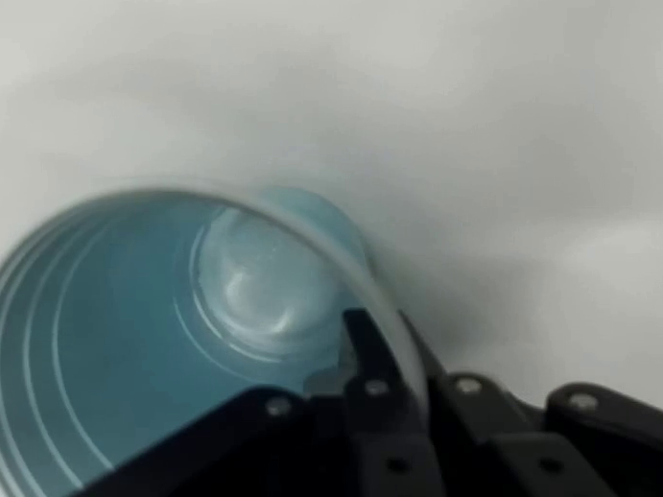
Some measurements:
<question>What distance is there between point (580, 394) and the blue cup seen at (128, 343) (centimetres)?</question>
<answer>about 14.1 centimetres</answer>
<question>From where this photo was taken, how far away is the blue cup seen at (128, 343) (centimetres)?</question>
<answer>about 21.8 centimetres</answer>
<question>Let me know the depth of point (553, 163). Answer in centimetres.</question>
<answer>about 24.3 centimetres</answer>
<question>Estimate the true distance between point (457, 76) and point (134, 384). Answer in centimetres.</question>
<answer>about 14.5 centimetres</answer>
<question>Depth of point (260, 291) from the viewer (centimetres)?</question>
<answer>about 24.8 centimetres</answer>
<question>Where along the depth axis is point (296, 201), counting from the camera (centimetres)?</question>
<answer>about 25.1 centimetres</answer>
<question>Estimate the camera's range to point (457, 76). Answer in centimetres.</question>
<answer>about 24.1 centimetres</answer>
